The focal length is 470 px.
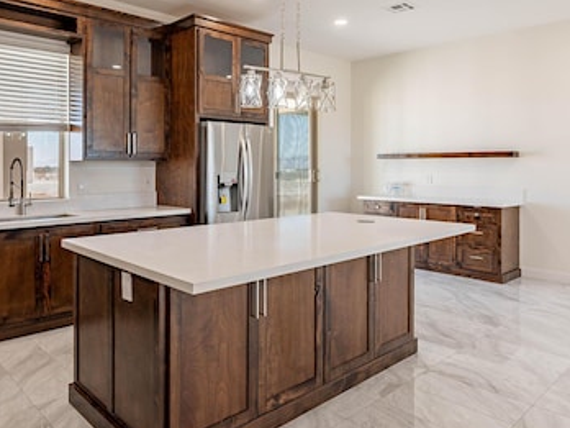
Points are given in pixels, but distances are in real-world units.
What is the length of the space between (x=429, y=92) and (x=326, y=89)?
3.62m

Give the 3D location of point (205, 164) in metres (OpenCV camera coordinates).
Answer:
(-0.77, -0.48, 4.41)

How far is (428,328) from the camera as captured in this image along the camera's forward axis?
4.01 meters

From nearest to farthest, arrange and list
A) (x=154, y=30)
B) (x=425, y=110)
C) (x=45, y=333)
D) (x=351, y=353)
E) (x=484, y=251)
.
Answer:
(x=351, y=353) < (x=45, y=333) < (x=154, y=30) < (x=484, y=251) < (x=425, y=110)

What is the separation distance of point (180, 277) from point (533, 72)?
5.28 meters

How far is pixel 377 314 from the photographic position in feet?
10.2

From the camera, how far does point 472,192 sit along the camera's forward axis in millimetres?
6153

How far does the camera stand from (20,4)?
342 centimetres

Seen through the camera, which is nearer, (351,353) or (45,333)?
(351,353)

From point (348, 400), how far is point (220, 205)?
236 centimetres

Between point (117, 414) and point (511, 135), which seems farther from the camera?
point (511, 135)

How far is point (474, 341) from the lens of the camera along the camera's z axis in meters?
3.75

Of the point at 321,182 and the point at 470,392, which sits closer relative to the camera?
the point at 470,392

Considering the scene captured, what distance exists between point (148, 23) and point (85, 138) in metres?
1.28

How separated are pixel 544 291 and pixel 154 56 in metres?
4.59

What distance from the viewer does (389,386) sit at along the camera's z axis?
2979 millimetres

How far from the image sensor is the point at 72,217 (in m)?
3.63

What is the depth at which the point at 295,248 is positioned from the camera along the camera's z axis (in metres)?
2.37

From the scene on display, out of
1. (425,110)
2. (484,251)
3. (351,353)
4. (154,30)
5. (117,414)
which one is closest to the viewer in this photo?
(117,414)

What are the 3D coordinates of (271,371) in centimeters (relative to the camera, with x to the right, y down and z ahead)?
(-8, 76, 241)

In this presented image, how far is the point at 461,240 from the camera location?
5.64 meters

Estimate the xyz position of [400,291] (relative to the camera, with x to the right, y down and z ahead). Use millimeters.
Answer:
(755, 500, 3365)

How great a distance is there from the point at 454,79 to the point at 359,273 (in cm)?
419
